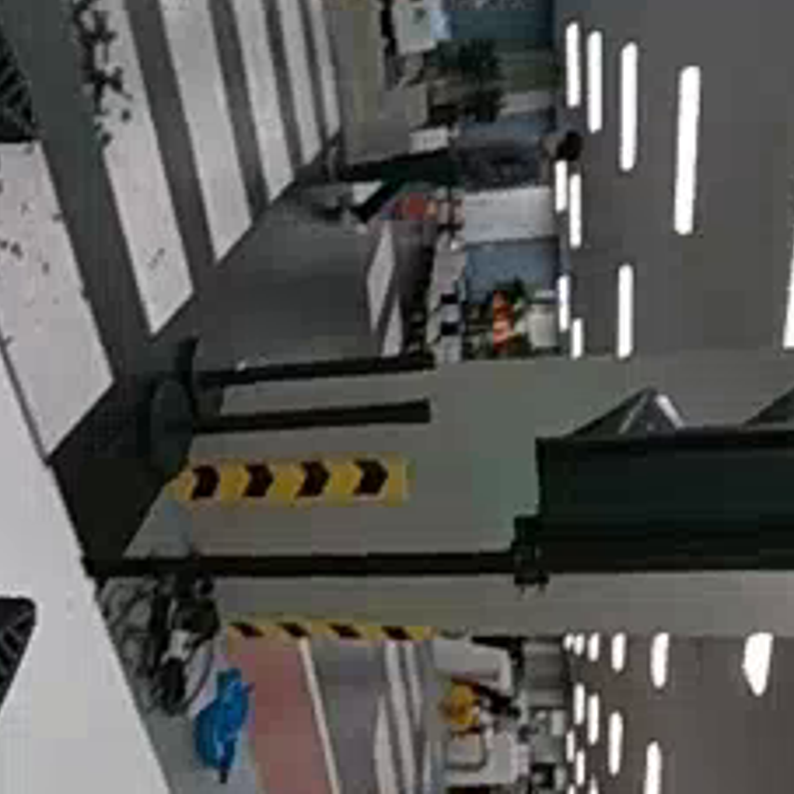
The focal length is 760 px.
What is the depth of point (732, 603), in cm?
237.9
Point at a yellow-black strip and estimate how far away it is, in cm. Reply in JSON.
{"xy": [344, 480], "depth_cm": 243.3}
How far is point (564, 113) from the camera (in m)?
12.038
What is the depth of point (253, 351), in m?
3.564
